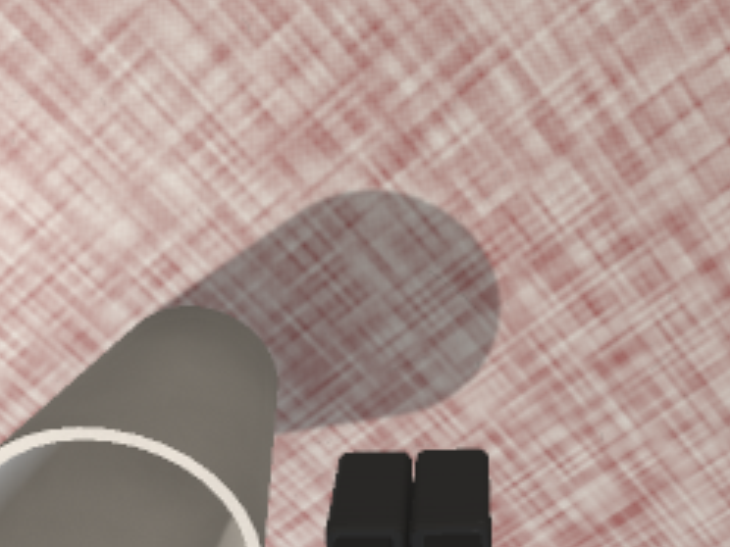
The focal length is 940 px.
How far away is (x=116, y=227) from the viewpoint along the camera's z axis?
0.892ft

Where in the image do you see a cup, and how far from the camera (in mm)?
[122,513], 260 mm

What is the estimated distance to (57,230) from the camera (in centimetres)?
27.4

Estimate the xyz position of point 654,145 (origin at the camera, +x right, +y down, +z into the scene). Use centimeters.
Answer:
(7.8, -3.4, 25.0)

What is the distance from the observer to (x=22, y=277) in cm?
28.0

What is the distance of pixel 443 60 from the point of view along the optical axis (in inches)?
9.73

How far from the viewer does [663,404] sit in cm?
27.9

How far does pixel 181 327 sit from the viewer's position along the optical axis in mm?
260

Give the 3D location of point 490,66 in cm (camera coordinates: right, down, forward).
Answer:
(3.2, -5.3, 24.6)

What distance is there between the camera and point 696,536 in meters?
0.30

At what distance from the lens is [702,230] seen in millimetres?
257
